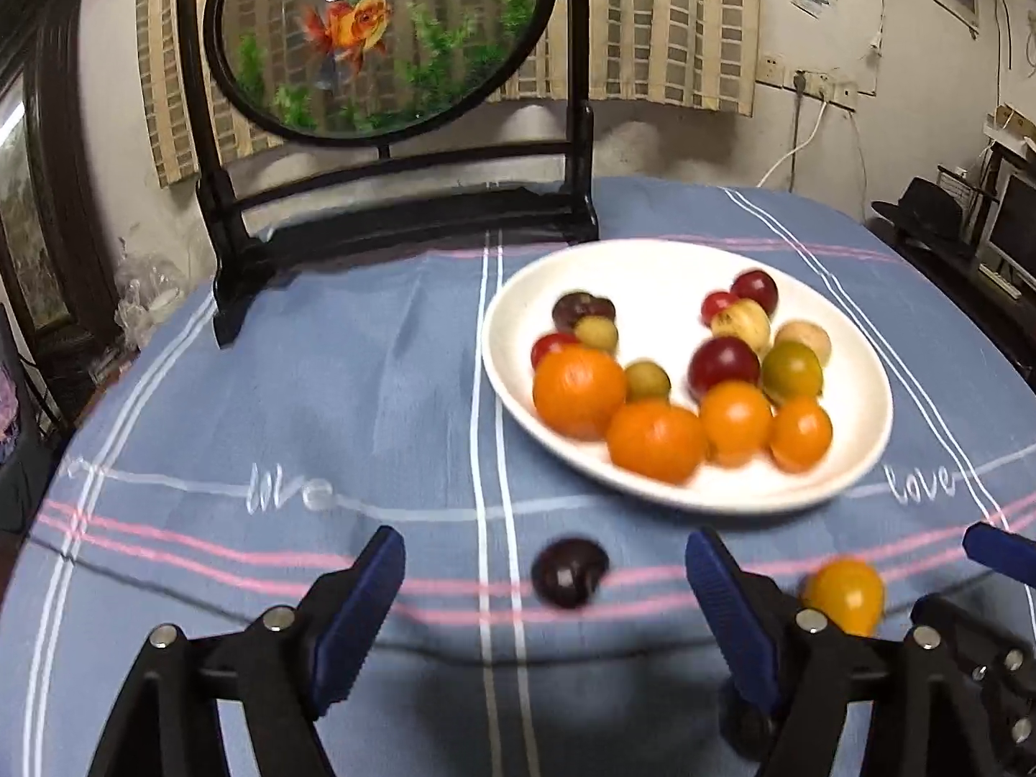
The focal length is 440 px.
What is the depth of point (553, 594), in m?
0.159
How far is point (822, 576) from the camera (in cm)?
14.4
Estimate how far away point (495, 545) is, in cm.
18.8
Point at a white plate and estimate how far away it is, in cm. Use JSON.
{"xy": [657, 282], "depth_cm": 32.2}
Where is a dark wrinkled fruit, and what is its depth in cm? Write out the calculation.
Pixel: (569, 568)
Opposite edges: (539, 553), (597, 587)
Apparent size = √((597 - 539)² + (587 - 553)²) = 67 px
Physical size ≈ 2.6 cm
Depth = focal length · physical size / apparent size = 440 · 2.6 / 67 = 17.1 cm
